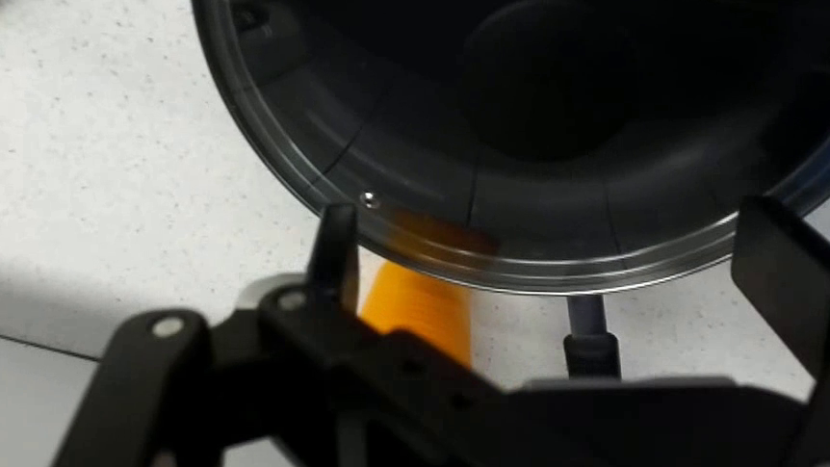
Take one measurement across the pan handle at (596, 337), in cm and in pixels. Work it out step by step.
True span ≈ 2.5 cm
Edge pixels: (564, 337), (615, 337)
Span in the image = 615 − 564 = 51 px
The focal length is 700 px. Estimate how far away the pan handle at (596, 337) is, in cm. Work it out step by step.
Distance = focal length × true span ÷ span in the image = 700 × 2.5 ÷ 51 = 34.3 cm
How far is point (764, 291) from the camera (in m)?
0.149
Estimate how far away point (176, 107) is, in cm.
38.9
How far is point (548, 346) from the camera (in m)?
0.447
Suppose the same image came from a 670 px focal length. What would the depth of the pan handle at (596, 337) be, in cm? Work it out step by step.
Distance = focal length × true span ÷ span in the image = 670 × 2.5 ÷ 51 = 32.8 cm
